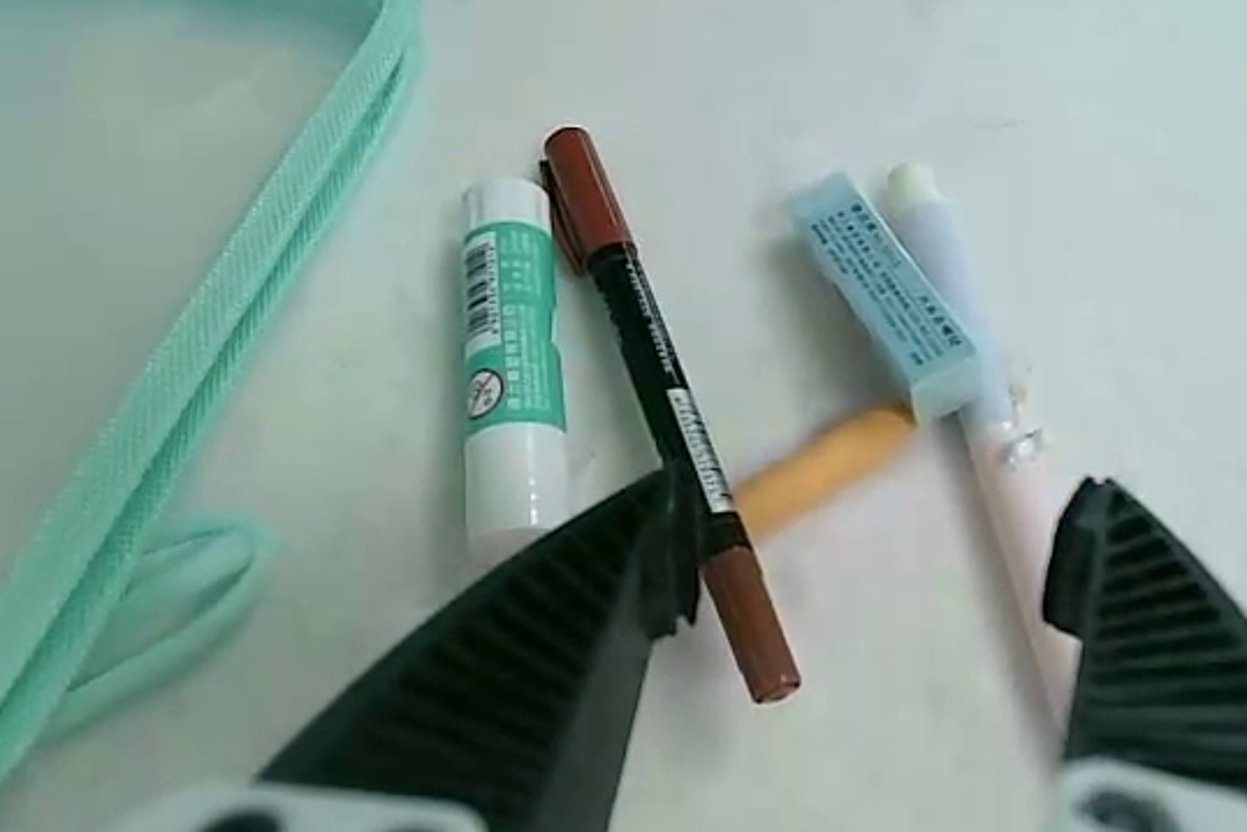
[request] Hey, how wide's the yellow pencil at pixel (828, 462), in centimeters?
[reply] About 1.2cm.
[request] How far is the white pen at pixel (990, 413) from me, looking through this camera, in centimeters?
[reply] 19.6cm.
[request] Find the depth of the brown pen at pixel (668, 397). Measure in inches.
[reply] 7.6in or so.
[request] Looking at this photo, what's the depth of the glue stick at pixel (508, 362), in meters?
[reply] Depth: 0.195m.
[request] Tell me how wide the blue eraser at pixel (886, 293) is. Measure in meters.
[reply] About 0.015m.
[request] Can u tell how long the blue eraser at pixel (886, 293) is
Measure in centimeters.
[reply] Around 5.5cm long.
